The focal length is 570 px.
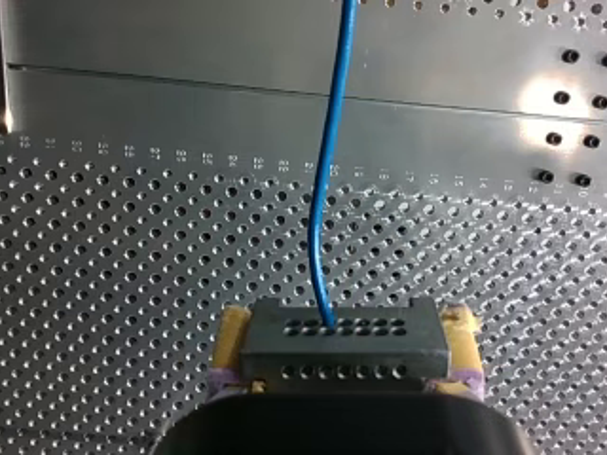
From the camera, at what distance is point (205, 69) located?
0.438 meters

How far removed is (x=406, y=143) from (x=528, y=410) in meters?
0.270

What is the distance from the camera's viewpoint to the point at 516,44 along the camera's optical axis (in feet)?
1.385

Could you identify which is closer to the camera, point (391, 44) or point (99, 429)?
point (391, 44)

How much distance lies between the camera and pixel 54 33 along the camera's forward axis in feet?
1.437

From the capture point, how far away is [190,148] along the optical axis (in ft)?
1.498

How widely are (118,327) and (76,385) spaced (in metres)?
0.071

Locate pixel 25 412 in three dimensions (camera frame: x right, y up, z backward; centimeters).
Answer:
(-24.9, -16.6, -52.8)

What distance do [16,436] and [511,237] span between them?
475 mm

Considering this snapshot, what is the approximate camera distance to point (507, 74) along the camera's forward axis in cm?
42.8

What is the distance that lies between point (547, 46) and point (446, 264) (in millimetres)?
184

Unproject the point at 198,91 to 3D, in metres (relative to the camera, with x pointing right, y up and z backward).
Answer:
(-0.080, 0.103, -0.444)

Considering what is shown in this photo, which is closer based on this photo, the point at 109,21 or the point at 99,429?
the point at 109,21

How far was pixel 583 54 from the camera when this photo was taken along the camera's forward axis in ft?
1.382

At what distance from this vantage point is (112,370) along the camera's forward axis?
0.512 m

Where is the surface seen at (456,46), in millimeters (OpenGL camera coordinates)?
(114, 135, -425)

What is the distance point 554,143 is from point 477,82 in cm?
7.8

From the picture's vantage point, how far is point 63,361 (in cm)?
51.2

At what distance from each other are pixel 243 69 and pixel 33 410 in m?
0.357

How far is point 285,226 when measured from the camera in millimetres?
470
